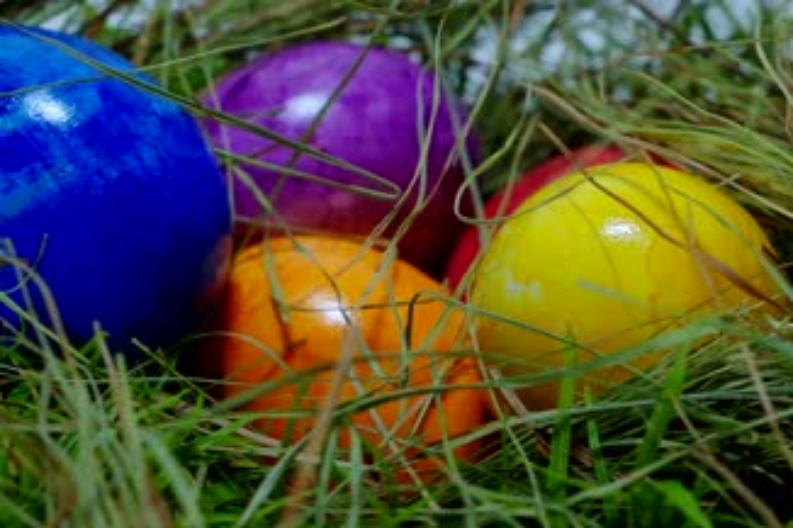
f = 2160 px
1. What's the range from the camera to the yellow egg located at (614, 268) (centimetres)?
35.2 cm
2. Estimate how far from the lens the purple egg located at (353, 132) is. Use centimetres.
40.5 cm
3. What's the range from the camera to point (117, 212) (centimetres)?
34.9 cm
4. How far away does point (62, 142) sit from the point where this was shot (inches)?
13.6 in
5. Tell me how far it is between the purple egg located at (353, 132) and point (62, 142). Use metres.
0.071 m
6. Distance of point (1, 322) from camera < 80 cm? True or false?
true
